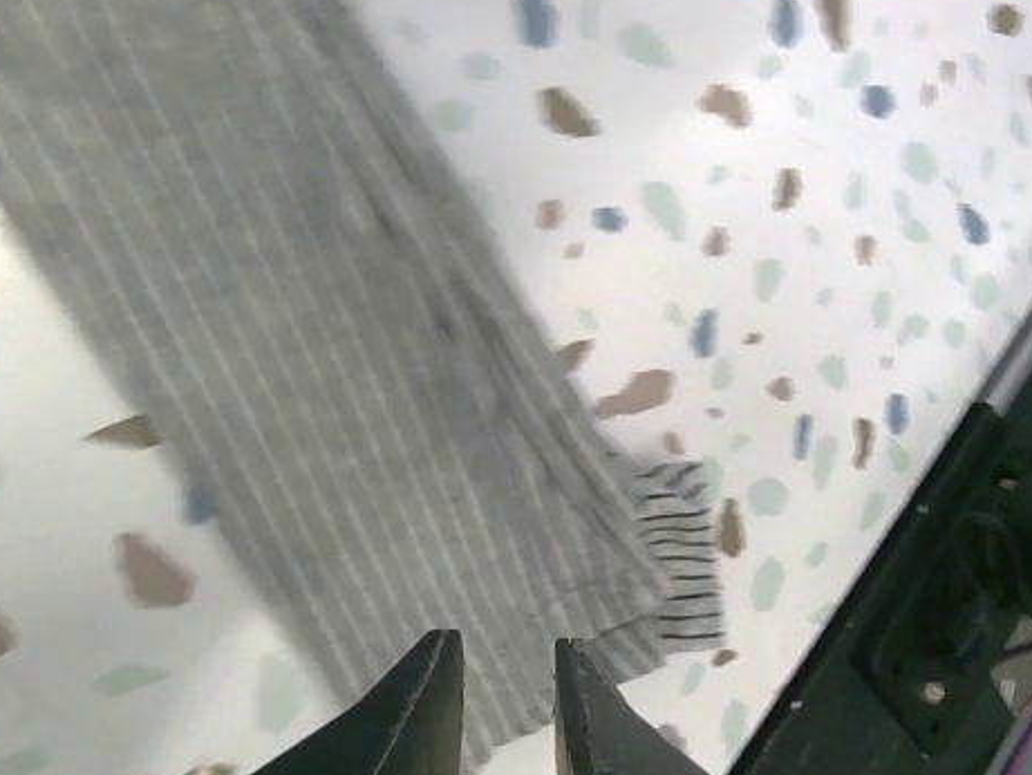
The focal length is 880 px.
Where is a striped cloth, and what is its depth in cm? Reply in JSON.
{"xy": [191, 135], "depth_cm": 19.2}
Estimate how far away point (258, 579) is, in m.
0.209
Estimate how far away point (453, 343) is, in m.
0.229
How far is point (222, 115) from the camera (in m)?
0.195
